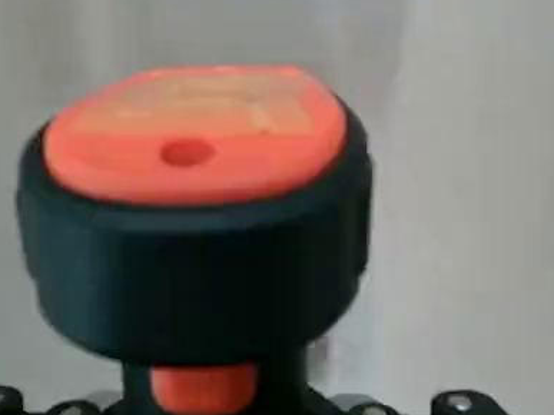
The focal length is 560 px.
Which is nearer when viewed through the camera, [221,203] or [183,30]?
[221,203]

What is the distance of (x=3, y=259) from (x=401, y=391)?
0.167 m

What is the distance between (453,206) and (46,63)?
0.153 metres

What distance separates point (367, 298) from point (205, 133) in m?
0.153

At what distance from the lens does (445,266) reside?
0.709ft

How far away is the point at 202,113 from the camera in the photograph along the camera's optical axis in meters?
0.086

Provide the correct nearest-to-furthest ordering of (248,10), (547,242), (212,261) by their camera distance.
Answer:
1. (212,261)
2. (248,10)
3. (547,242)

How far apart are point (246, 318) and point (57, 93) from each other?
14.3 centimetres

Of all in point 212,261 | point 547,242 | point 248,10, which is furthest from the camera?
point 547,242

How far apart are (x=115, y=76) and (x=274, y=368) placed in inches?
5.08

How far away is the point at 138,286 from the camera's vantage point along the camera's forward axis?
0.073 meters

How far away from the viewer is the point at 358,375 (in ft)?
0.758

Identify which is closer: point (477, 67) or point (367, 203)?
point (367, 203)

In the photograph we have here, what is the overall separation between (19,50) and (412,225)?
15.2 centimetres

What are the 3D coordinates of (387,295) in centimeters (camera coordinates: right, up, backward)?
(4.3, -3.4, -21.9)

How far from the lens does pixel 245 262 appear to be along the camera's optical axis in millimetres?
73

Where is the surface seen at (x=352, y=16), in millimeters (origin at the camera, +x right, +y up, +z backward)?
(25, 64, -182)

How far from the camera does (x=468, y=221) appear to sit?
0.210 m

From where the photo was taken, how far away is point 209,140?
8.0 cm

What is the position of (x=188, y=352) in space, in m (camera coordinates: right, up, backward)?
(-0.012, -0.020, -0.076)

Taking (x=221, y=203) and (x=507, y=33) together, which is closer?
(x=221, y=203)

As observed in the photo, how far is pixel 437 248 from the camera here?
0.213 metres

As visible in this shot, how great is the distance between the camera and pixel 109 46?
183 mm
